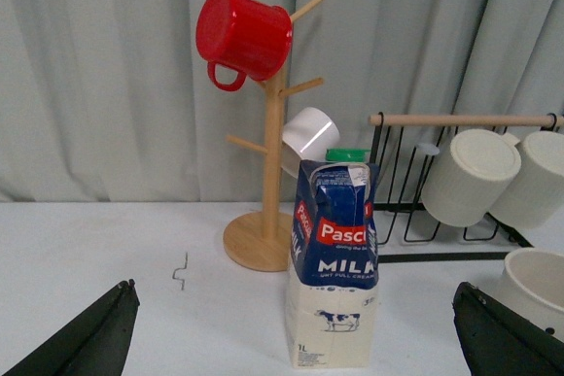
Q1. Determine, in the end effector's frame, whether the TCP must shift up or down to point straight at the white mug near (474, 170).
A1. Down

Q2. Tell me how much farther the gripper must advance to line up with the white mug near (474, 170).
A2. ~0.293 m

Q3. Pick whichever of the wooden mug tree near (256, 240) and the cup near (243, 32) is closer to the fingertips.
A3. The cup

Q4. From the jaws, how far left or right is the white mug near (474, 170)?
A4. 0.226 m right

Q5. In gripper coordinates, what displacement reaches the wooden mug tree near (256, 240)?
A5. 0.004 m left / 0.233 m down / 0.346 m forward

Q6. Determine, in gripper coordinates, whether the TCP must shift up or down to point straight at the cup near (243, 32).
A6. Up

